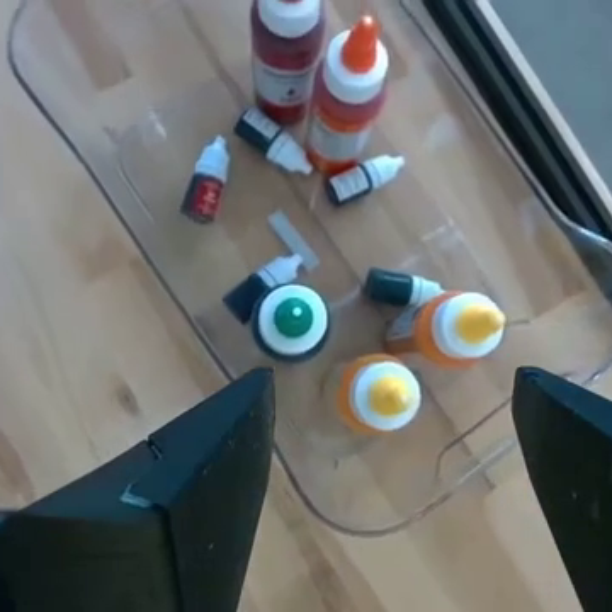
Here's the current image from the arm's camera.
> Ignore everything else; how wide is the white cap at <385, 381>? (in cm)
~2.7 centimeters
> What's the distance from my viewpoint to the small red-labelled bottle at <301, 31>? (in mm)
~248 millimeters
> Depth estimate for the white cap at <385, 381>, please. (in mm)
~215 millimeters
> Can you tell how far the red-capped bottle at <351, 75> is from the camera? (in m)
~0.238 meters
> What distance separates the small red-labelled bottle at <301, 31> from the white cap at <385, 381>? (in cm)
~16.0 centimeters
